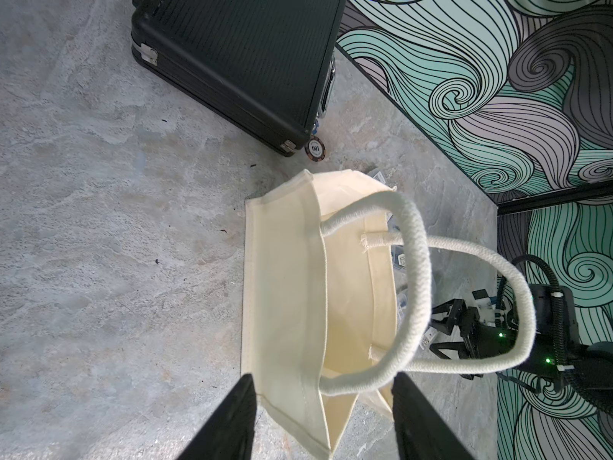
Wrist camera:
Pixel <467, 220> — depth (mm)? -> ~708 mm
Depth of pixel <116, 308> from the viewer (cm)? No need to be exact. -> ~26 cm
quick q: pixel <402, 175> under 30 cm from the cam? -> no
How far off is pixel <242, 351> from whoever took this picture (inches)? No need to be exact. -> ~13 in
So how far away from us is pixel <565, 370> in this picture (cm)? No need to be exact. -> ~32 cm
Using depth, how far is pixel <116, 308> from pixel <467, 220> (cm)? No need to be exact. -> ~79 cm
